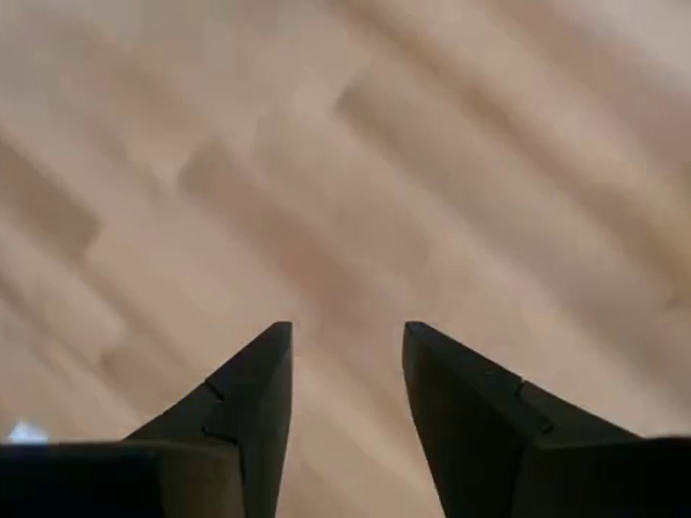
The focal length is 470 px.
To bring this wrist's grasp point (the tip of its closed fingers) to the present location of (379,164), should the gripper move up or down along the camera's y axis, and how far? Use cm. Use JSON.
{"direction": "up", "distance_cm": 7.0}

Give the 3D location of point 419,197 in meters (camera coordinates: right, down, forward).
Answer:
(0.040, -0.034, 0.260)

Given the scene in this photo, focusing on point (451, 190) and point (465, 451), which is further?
point (451, 190)

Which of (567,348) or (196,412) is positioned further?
(567,348)

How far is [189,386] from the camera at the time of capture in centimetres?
28.1

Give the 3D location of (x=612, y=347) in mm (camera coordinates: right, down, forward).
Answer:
(146, 49, 267)

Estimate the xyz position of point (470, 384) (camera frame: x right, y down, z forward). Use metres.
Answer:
(0.019, 0.020, 0.074)

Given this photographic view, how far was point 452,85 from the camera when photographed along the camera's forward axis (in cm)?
25.1

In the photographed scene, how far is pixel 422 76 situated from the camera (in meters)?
0.25

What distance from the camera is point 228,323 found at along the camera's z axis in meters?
0.27

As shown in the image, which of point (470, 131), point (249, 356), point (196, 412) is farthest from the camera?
point (470, 131)

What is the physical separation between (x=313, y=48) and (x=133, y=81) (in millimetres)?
105

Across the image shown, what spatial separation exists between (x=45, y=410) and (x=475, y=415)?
31.5 centimetres

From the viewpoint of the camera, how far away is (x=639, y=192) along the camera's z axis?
0.26 meters

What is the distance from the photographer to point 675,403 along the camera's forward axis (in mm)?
270

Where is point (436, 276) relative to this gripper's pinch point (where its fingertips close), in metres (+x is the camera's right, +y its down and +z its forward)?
(0.049, -0.009, 0.156)

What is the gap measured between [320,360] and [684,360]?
199 mm

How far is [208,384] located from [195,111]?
222mm

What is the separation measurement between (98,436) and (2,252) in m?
0.13

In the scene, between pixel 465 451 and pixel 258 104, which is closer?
pixel 465 451

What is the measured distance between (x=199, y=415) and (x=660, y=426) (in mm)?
295

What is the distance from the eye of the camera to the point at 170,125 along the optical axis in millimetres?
260

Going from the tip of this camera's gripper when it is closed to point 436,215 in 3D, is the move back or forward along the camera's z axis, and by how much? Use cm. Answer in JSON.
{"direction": "forward", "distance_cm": 15.1}

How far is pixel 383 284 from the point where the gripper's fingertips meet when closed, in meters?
0.16

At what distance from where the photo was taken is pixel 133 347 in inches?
10.99

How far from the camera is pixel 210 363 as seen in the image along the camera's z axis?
278 millimetres

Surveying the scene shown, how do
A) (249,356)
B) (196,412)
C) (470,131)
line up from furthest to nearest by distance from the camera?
(470,131), (249,356), (196,412)
